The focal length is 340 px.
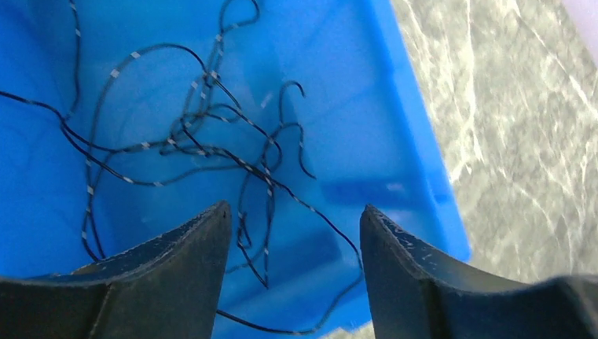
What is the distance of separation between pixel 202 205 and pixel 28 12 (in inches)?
5.31

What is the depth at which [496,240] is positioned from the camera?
10.84 inches

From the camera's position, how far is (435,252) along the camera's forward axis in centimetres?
9.1

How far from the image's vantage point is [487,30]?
0.287 meters

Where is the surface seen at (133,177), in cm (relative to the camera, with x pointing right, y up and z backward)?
(-9.5, -0.4, -19.7)

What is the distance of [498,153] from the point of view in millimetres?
282

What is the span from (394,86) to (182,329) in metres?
0.107

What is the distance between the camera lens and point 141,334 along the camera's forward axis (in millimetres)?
70

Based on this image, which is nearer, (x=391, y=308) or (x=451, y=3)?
(x=391, y=308)

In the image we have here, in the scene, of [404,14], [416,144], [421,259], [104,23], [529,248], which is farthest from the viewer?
[529,248]

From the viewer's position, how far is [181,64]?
0.682ft

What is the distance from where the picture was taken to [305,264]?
223 mm

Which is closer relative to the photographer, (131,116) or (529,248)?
(131,116)

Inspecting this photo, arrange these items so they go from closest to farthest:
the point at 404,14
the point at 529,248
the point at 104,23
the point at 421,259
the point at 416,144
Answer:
1. the point at 421,259
2. the point at 416,144
3. the point at 104,23
4. the point at 404,14
5. the point at 529,248

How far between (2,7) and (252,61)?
0.121 metres

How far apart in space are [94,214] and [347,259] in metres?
0.154

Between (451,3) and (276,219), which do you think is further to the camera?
(451,3)

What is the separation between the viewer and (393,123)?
5.38 inches

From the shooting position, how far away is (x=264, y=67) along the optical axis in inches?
8.75

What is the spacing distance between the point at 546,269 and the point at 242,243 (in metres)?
0.269

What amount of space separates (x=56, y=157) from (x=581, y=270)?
16.23 inches

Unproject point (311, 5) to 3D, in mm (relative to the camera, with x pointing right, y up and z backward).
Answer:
(6, 81, -166)

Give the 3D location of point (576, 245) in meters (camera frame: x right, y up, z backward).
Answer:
(0.258, -0.070, -0.303)
